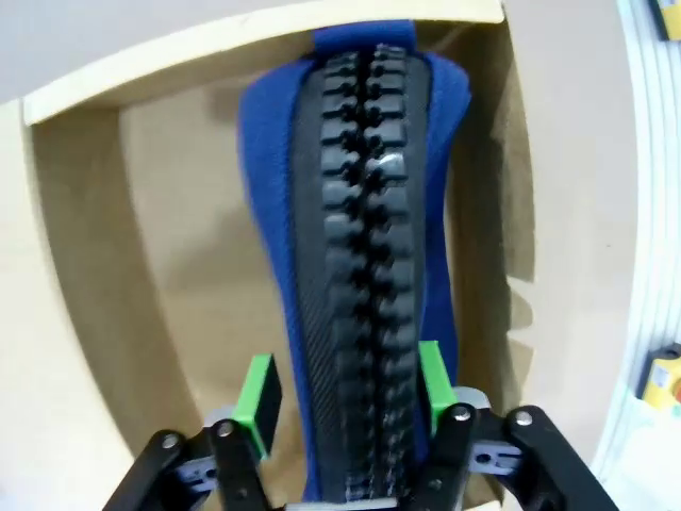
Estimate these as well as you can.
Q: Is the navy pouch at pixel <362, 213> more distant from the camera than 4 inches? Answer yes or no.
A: No
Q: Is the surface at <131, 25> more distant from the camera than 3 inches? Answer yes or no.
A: Yes
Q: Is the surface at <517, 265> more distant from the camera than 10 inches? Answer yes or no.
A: No
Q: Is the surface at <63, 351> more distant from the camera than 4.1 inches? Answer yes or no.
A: Yes
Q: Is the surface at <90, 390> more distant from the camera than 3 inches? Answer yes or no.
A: Yes
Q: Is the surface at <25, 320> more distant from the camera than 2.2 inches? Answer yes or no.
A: Yes
